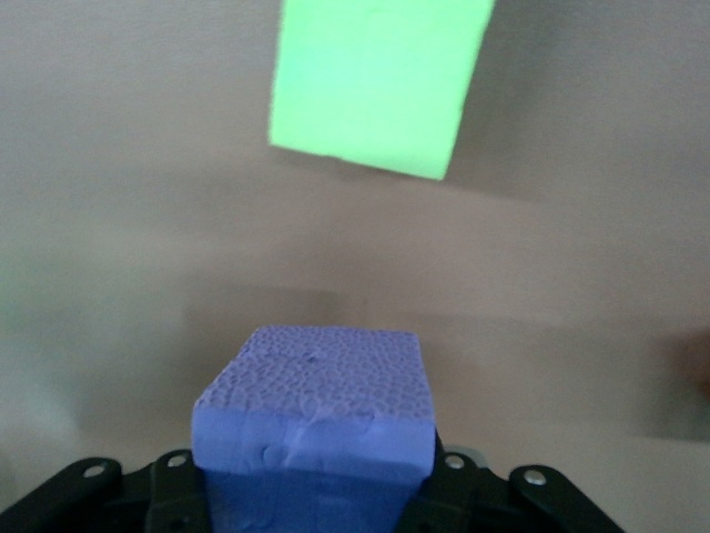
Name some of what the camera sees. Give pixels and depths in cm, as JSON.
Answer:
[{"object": "green block", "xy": [379, 80], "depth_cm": 12.7}]

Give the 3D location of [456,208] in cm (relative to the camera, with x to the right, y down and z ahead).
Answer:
(4.4, -2.8, 19.4)

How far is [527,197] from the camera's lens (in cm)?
18.8

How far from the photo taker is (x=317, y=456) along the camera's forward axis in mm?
102

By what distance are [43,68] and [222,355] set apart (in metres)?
0.17

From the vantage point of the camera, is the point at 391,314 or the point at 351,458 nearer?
the point at 351,458

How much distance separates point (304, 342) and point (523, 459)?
171 millimetres

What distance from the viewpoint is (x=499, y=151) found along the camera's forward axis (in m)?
0.18

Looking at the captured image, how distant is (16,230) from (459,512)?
28.2cm

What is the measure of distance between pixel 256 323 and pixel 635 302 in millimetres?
191

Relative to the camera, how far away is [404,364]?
5.06 inches

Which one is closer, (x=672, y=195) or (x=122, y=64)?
(x=672, y=195)

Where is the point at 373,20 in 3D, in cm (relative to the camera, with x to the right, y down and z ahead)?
(0.4, -7.1, 12.1)

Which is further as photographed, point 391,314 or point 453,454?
point 391,314

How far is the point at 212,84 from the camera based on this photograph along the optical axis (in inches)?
7.69

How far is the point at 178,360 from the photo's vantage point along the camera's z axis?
0.26m

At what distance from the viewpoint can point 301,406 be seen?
0.10 m

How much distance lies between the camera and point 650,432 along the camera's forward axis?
22.2 centimetres
